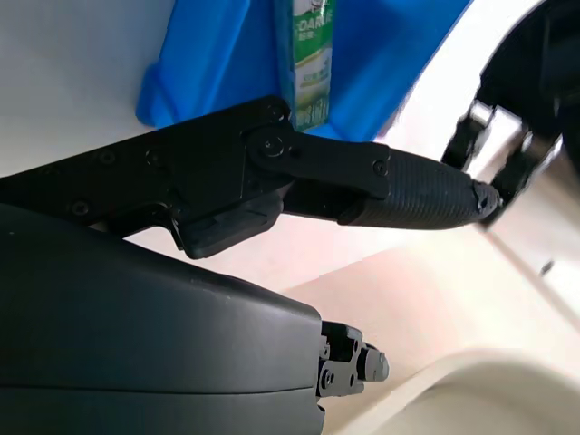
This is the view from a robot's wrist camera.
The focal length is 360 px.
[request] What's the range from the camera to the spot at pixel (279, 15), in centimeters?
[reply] The spot at pixel (279, 15) sits about 21.8 centimeters away.
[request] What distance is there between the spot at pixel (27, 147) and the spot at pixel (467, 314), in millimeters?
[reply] Roughly 713 millimeters in a straight line.
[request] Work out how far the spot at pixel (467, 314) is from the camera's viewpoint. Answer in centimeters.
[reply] Its depth is about 67.9 centimeters.
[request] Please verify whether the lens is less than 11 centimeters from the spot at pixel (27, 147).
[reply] No
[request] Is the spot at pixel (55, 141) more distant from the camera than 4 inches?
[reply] Yes
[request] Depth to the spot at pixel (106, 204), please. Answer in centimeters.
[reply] Its depth is about 6.9 centimeters.
